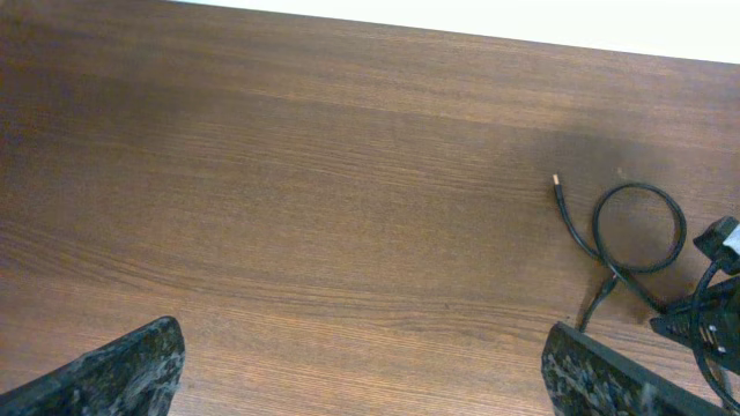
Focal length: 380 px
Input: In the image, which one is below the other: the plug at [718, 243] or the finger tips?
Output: the finger tips
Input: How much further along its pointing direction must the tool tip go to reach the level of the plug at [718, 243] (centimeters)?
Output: 20.6 centimeters
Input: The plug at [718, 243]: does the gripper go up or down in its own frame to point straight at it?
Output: down
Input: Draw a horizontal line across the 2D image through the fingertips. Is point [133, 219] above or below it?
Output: above
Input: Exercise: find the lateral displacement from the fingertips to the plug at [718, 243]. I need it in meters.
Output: 0.302 meters right
